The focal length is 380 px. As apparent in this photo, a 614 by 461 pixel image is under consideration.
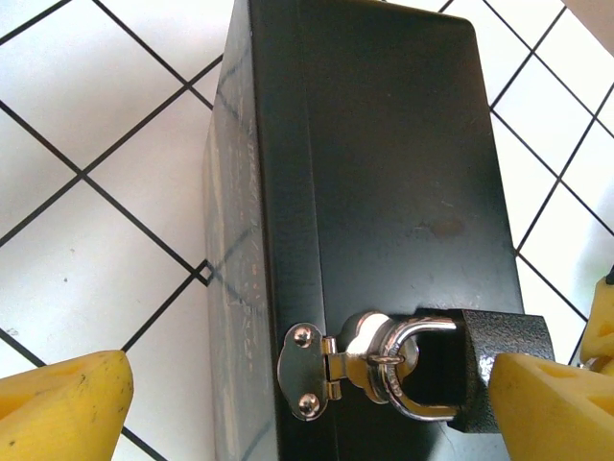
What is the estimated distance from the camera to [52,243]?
0.240 metres

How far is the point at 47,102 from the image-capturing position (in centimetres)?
25.4

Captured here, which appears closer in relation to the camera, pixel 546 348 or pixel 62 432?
pixel 62 432

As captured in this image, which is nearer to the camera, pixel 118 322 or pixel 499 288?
pixel 499 288

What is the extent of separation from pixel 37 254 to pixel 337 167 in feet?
0.724

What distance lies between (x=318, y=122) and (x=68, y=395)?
0.089 m

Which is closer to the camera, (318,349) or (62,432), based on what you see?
(62,432)

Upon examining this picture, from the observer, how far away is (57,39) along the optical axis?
0.263m

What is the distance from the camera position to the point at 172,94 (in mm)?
280

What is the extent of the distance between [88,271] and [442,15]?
0.792 ft

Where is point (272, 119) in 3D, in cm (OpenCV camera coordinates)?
(-0.9, -3.1, 10.6)

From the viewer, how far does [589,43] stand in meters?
0.431

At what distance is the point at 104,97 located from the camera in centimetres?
26.5

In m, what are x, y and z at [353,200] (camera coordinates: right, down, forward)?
(0.014, -0.009, 0.111)

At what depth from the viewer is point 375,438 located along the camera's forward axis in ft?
0.330

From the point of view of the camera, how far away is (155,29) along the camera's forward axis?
0.285 metres

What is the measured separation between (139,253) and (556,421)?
9.60 inches
